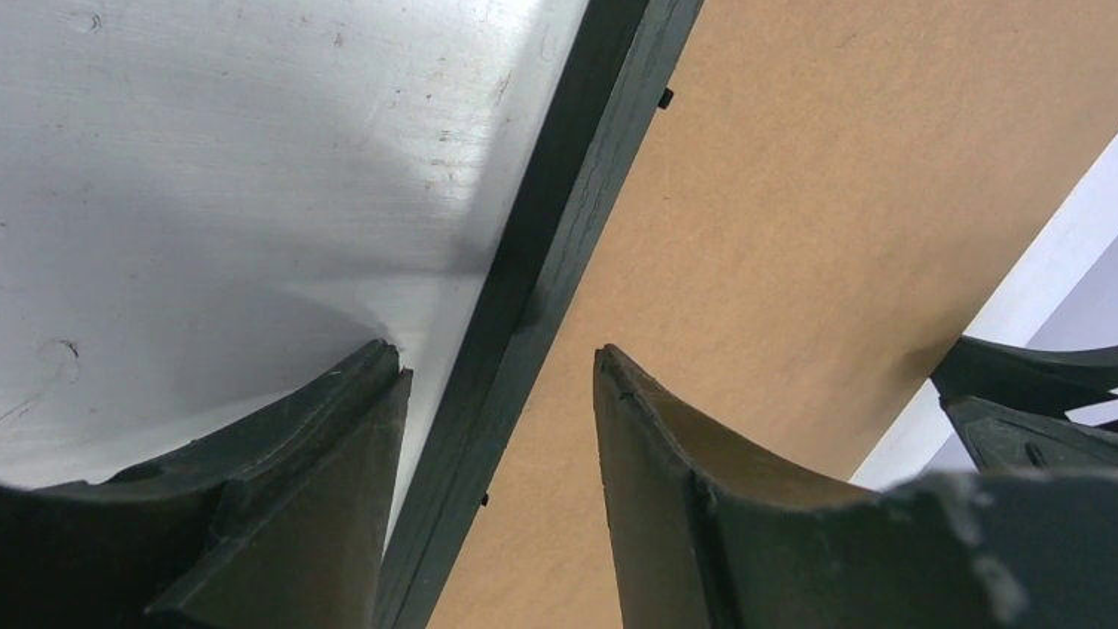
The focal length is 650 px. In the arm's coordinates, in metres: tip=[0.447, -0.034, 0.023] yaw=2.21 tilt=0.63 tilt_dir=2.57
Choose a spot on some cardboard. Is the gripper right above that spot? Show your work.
Cardboard: at (910, 82)
Where the gripper would land: (474, 332)
Error right in the image ≈ 0.151 m
Error up in the image ≈ 0.032 m
Image right, in the arm's axes = (cos(yaw), sin(yaw)) = (cos(2.21), sin(2.21)) = (-0.597, 0.803)
Image up, in the arm's axes = (-sin(yaw), cos(yaw)) = (-0.803, -0.597)
Move = error right × image right + error up × image up = 0.151 × (-0.597, 0.803) + 0.032 × (-0.803, -0.597) = (-0.116, 0.102) m
Target = tip + move = (0.447, -0.034) + (-0.116, 0.102) = (0.331, 0.068) m
Length of the move = √((-0.116)² + 0.102²) = 0.154 m
Lined up (within 0.02 m)? 0.154 ≥ 0.02, so no
